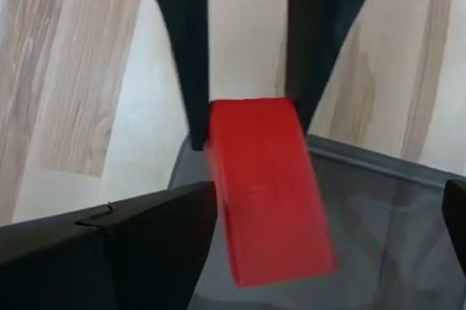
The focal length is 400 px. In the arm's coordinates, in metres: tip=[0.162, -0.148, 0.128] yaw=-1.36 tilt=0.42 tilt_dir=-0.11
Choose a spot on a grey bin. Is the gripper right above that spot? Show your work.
Grey bin: at (394, 300)
Spot straight below the gripper: (315, 191)
Gap right in the image ≈ 0.072 m
Gap up in the image ≈ -0.082 m
Image right, in the arm's axes = (cos(yaw), sin(yaw)) = (cos(-1.36), sin(-1.36)) = (0.209, -0.978)
Image up, in the arm's axes = (-sin(yaw), cos(yaw)) = (0.978, 0.209)
Move = gap right · image right + gap up · image up = 0.072 · (0.209, -0.978) + (-0.082) · (0.978, 0.209) = (-0.065, -0.088) m
Goal = tip + move = (0.162, -0.148) + (-0.065, -0.088) = (0.097, -0.236) m
Length of the move = √((-0.065)² + (-0.088)²) = 0.109 m
Lined up (within 0.02 m)? 0.109 ≥ 0.02, so no
